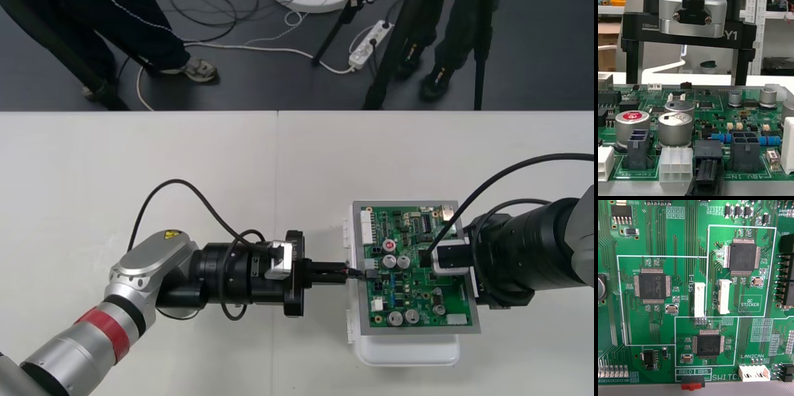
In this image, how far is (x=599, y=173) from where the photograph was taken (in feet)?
0.44

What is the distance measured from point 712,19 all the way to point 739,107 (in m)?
0.07

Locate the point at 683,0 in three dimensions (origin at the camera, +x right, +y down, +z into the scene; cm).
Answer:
(-0.7, -5.7, 16.9)

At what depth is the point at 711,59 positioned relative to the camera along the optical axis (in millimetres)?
2776

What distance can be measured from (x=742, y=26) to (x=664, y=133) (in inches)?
5.22

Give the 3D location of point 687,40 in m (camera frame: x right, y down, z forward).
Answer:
(-0.007, -0.047, 0.239)

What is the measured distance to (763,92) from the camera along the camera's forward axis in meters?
0.22

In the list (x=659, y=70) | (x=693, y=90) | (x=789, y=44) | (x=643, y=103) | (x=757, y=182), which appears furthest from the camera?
(x=789, y=44)

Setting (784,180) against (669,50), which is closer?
(784,180)

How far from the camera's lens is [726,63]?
2796 millimetres

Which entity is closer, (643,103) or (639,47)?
(643,103)

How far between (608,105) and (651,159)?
8.4 centimetres

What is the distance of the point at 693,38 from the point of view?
238 mm

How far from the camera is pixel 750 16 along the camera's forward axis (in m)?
2.31

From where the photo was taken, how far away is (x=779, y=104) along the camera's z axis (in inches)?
8.95

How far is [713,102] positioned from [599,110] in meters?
0.08

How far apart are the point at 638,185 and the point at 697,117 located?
0.08 m

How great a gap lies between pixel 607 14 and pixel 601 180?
8.092 ft

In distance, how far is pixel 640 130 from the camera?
0.15 meters

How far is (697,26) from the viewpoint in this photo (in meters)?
0.19

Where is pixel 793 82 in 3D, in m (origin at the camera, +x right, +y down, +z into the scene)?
(0.274, -0.045, 0.804)

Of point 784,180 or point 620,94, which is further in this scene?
point 620,94

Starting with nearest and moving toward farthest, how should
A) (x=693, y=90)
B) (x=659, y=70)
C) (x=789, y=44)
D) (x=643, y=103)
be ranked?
1. (x=643, y=103)
2. (x=693, y=90)
3. (x=659, y=70)
4. (x=789, y=44)
